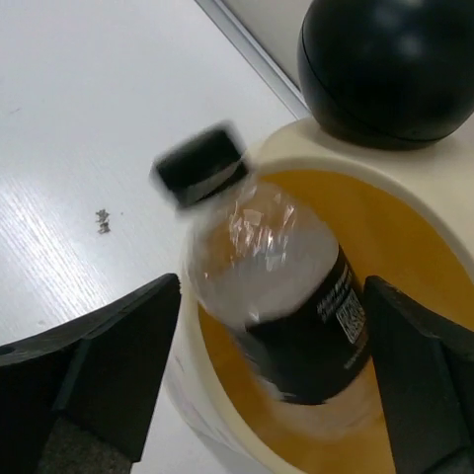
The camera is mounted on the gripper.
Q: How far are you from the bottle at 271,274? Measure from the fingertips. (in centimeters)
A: ~0.5 centimeters
